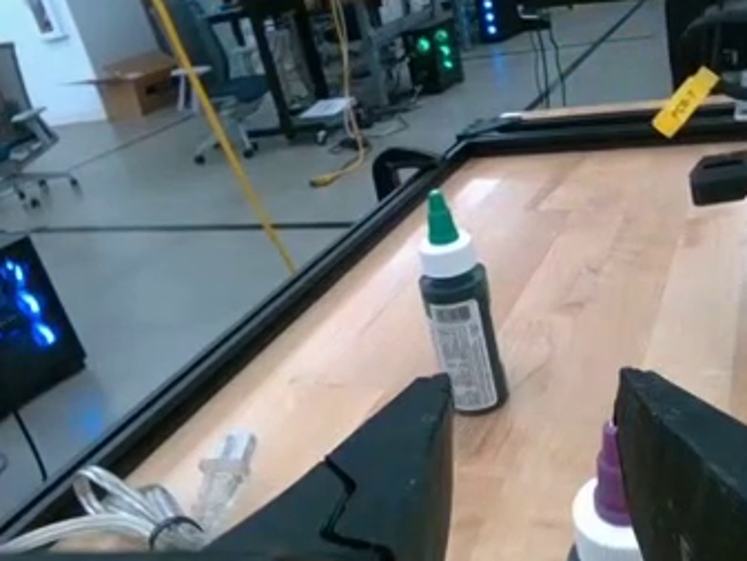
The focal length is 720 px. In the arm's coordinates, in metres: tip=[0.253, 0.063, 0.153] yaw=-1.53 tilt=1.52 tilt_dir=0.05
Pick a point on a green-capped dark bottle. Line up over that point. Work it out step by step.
Green-capped dark bottle: at (457, 313)
Spot straight below the gripper: below the image
Error right in the image ≈ -0.030 m
Error up in the image ≈ 0.228 m
Image right, in the arm's axes = (cos(yaw), sin(yaw)) = (cos(-1.53), sin(-1.53)) = (0.041, -0.999)
Image up, in the arm's axes = (-sin(yaw), cos(yaw)) = (0.999, 0.041)
Move = error right · image right + error up · image up = -0.030 · (0.041, -0.999) + 0.228 · (0.999, 0.041) = (0.227, 0.039) m
New position = tip + move = (0.253, 0.063) + (0.227, 0.039) = (0.480, 0.102) m
Distance to move = √(0.227² + 0.039²) = 0.230 m
Lined up already (within 0.02 m)? 0.230 ≥ 0.02, so no
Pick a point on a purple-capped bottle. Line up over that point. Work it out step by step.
Purple-capped bottle: at (612, 548)
Spot straight below the gripper: below the image
Error right in the image ≈ 0.017 m
Error up in the image ≈ 0.066 m
Image right, in the arm's axes = (cos(yaw), sin(yaw)) = (cos(-1.53), sin(-1.53)) = (0.041, -0.999)
Image up, in the arm's axes = (-sin(yaw), cos(yaw)) = (0.999, 0.041)
Move = error right · image right + error up · image up = 0.017 · (0.041, -0.999) + 0.066 · (0.999, 0.041) = (0.067, -0.014) m
New position = tip + move = (0.253, 0.063) + (0.067, -0.014) = (0.320, 0.049) m
Distance to move = √(0.067² + (-0.014)²) = 0.068 m
Lined up already (within 0.02 m)? 0.068 ≥ 0.02, so no
